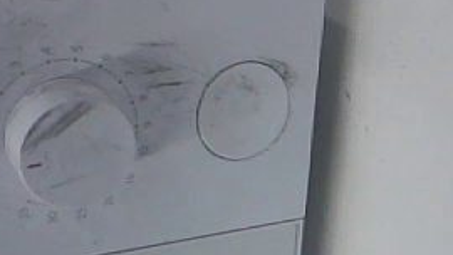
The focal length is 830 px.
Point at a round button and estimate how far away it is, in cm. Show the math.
Pixel: (245, 101)
Edges: (244, 62), (244, 158)
Size in the image = 158 - 62 = 96 px
Actual size ≈ 3.4 cm
Depth = focal length · actual size / size in the image = 830 · 3.4 / 96 = 29.4 cm
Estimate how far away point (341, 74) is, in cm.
31.0
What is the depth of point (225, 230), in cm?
30.5
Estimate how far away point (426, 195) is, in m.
0.271
